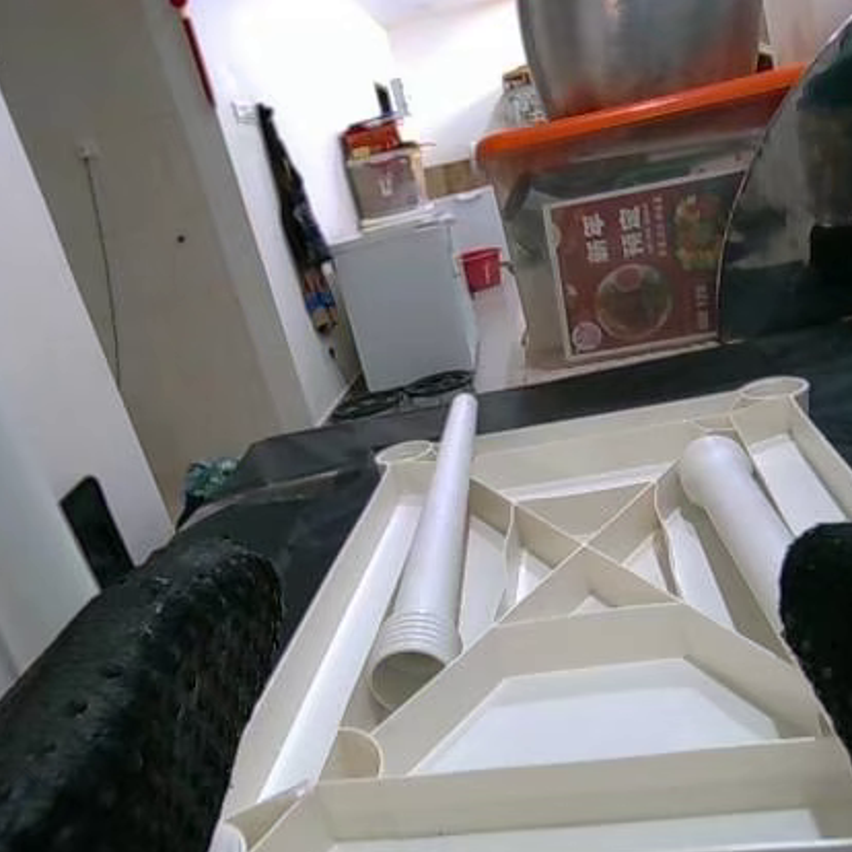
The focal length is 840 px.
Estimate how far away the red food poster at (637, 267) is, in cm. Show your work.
True size ≈ 19.5 cm
Endpoints: (556, 280), (719, 256)
Size in pixels = √((719 − 556)² + (280 − 256)²) = 165 px
Distance from the camera = focal length × true size / size in pixels = 840 × 19.5 / 165 = 99.3 cm
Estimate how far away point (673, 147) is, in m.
0.962
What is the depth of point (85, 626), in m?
0.075
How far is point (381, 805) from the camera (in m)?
0.357
